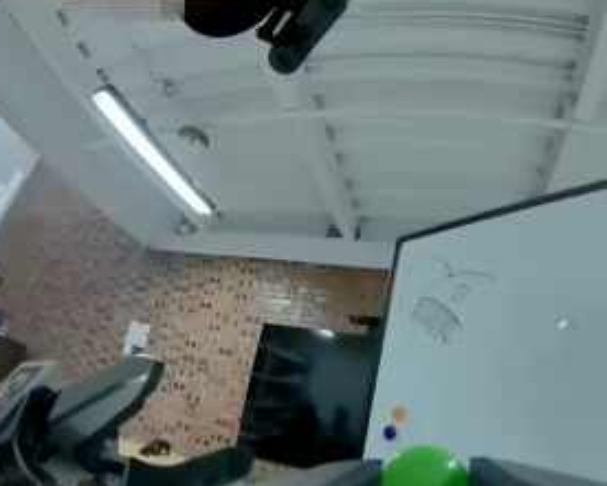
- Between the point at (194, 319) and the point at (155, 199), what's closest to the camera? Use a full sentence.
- Between the point at (194, 319) and the point at (155, 199), the one that comes first in depth is the point at (194, 319).
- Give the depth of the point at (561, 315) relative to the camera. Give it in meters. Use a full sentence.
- Seen from the camera, the point at (561, 315) lies at a depth of 0.38 m.
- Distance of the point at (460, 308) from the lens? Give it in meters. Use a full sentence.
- From the lens, the point at (460, 308) is about 0.55 m away.
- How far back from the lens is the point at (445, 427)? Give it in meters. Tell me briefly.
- The depth of the point at (445, 427) is 0.46 m.
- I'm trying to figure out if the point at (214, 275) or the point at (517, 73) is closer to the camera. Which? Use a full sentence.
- Out of the point at (214, 275) and the point at (517, 73), closest to the camera is the point at (517, 73).
